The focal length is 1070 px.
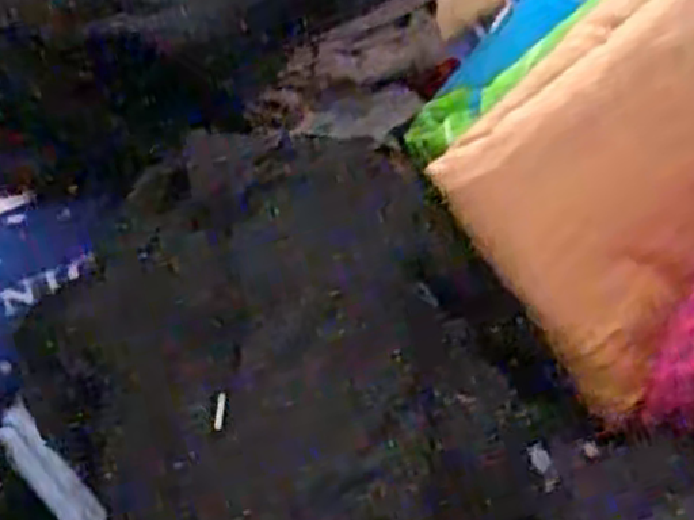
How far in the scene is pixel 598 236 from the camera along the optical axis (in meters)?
0.782

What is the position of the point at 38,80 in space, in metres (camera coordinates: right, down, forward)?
(-0.257, -0.148, 0.887)

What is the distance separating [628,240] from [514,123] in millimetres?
127

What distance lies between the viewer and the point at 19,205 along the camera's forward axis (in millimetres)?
823

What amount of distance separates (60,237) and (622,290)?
41.8 centimetres

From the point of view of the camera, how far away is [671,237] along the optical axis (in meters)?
0.803

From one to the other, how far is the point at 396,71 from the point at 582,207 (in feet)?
0.564

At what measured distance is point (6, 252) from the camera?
802mm

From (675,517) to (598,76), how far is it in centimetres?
30.0

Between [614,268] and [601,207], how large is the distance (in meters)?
0.046

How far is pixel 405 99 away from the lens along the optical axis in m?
0.836

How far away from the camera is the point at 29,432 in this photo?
69.1cm

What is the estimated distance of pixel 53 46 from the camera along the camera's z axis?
2.900ft

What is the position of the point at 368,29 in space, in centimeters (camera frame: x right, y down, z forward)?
(1.3, -16.5, 79.2)

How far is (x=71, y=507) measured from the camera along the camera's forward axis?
2.141 ft

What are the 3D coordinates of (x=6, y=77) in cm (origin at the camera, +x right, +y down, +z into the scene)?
(-28.9, -15.3, 90.4)

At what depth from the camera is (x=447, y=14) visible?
87.3 centimetres
